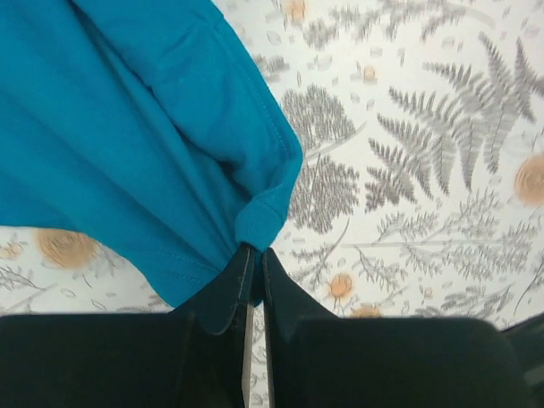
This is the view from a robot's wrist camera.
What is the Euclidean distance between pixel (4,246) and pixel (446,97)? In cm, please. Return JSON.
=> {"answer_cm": 34.4}
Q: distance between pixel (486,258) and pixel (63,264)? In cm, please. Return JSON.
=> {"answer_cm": 33.3}
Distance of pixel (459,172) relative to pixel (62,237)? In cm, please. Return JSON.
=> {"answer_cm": 30.3}
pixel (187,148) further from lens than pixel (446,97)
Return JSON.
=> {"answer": false}
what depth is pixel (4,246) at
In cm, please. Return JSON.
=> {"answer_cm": 25.2}
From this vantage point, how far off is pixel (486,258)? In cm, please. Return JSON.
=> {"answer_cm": 28.7}
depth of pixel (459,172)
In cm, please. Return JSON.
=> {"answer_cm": 27.0}
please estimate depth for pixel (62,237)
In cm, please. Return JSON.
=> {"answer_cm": 25.4}
